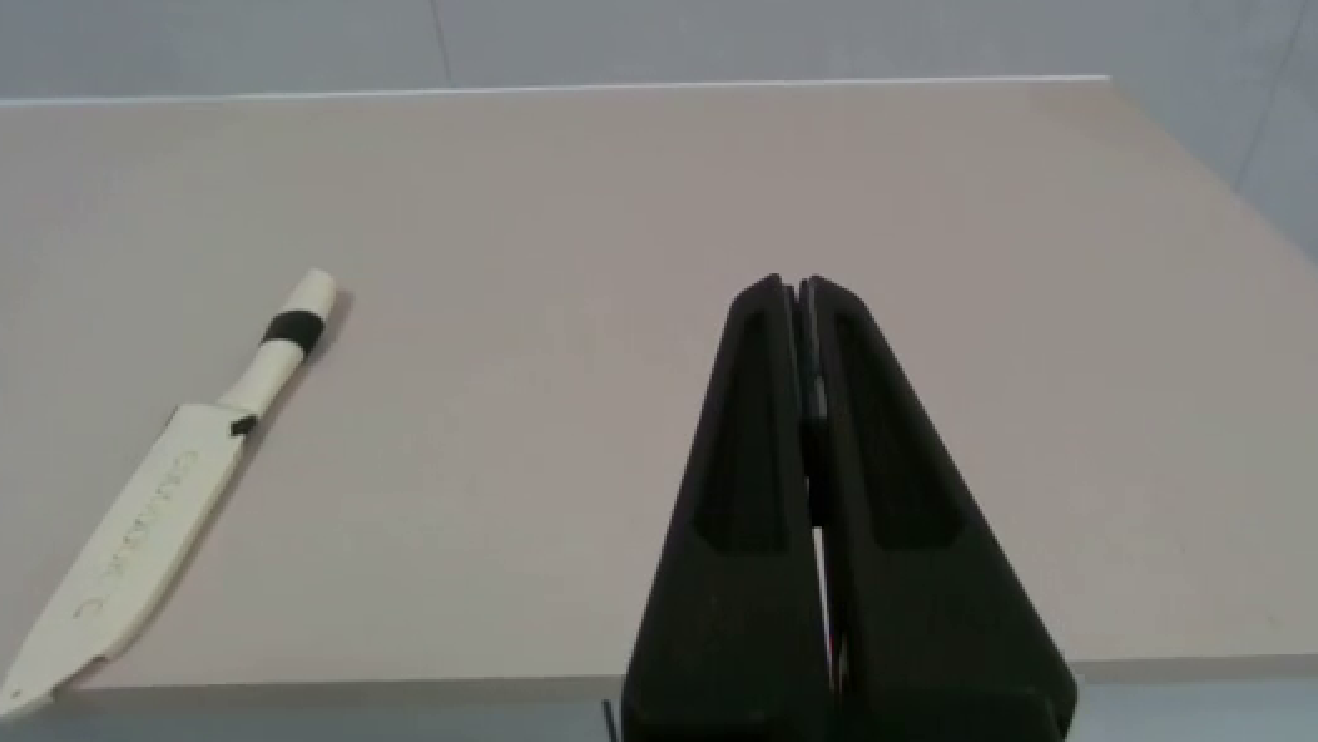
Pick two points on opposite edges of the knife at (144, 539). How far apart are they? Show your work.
Physical size ≈ 24.7 cm
Endpoints: (31, 710), (323, 272)
Apparent size = √((323 - 31)² + (710 - 272)²) = 526 px
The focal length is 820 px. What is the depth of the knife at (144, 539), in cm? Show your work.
Distance = focal length · physical size / apparent size = 820 · 24.7 / 526 = 38.5 cm
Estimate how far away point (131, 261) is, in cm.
52.6
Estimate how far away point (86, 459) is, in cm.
40.3
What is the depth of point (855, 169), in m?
0.599
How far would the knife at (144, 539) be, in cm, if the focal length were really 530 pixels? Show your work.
Distance = focal length · physical size / apparent size = 530 · 24.7 / 526 = 24.9 cm
